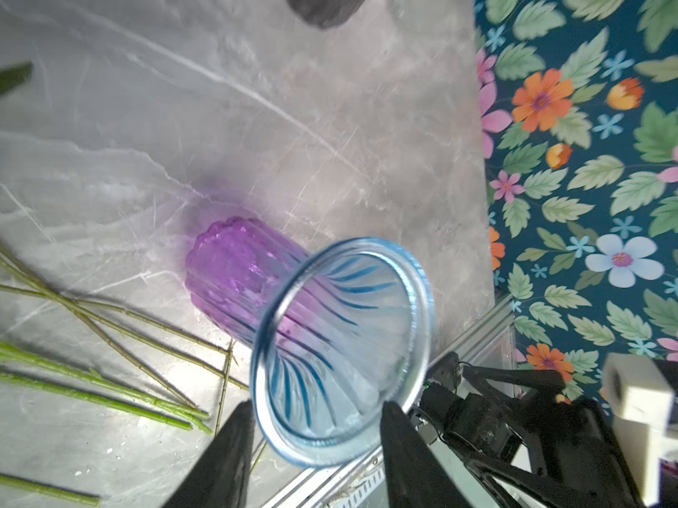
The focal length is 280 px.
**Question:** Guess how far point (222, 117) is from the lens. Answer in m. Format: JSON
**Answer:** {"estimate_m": 0.286}

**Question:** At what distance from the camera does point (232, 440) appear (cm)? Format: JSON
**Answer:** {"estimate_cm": 7.2}

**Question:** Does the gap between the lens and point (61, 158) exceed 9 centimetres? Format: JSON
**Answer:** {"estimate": true}

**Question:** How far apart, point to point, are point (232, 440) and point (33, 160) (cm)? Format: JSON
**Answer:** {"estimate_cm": 28.0}

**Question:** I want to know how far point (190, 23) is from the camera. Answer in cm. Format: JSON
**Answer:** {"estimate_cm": 26.2}

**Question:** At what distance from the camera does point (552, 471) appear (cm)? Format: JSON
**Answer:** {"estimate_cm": 24.4}

